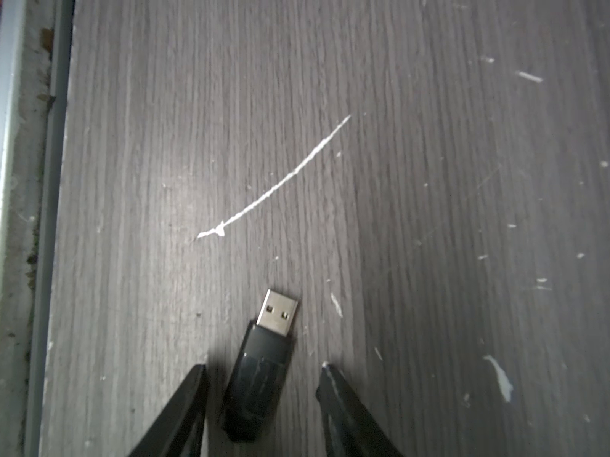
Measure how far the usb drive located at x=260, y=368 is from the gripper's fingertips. 0.3 in.
